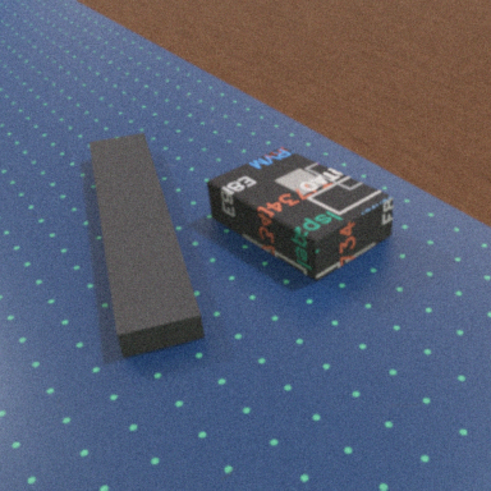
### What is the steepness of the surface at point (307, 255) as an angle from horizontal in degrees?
90°.

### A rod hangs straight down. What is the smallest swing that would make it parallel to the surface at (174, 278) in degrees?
90°.

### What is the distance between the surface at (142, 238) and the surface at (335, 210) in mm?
86 mm.

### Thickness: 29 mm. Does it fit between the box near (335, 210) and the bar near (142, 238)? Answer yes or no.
No.

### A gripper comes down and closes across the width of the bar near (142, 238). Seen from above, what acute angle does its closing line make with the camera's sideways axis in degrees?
10°.

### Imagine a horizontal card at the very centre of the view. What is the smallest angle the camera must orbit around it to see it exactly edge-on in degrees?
34°.

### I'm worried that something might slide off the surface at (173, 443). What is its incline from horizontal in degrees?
0°.

